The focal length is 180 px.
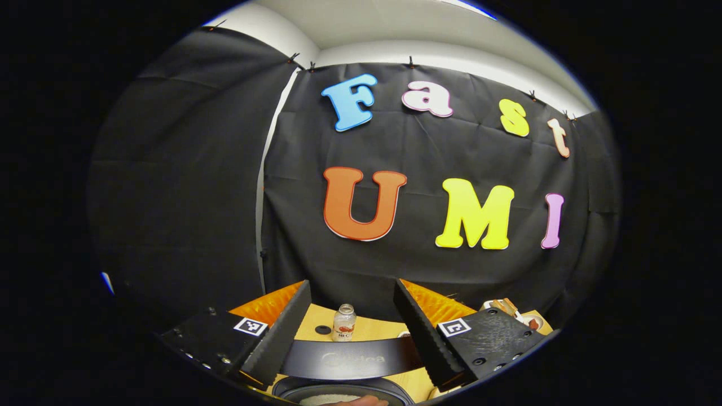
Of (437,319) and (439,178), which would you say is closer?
(437,319)

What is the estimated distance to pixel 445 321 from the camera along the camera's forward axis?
0.07m

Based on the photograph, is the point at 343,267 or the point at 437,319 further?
the point at 343,267

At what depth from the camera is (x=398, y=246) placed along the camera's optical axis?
1.957ft

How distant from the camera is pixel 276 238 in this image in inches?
27.30

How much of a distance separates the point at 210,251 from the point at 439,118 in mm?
1064

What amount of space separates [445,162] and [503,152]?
10.98 inches

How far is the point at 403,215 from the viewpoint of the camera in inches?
23.55

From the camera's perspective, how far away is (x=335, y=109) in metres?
0.67

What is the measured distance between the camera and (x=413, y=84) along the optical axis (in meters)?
0.60

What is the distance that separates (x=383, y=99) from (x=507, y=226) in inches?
29.90

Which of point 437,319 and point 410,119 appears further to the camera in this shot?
point 410,119

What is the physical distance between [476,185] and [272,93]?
0.97 meters

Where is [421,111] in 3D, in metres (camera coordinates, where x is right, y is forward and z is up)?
(0.240, 0.596, 0.420)

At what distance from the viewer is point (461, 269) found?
0.54m

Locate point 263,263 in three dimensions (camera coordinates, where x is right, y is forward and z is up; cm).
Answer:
(-45.4, 71.2, -30.9)

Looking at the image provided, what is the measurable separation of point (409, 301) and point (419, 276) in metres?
0.55

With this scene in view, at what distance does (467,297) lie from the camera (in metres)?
0.53

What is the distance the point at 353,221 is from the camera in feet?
2.06

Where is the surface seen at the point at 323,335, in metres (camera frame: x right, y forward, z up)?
(-0.119, 0.425, -0.477)

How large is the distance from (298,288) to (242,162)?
673mm
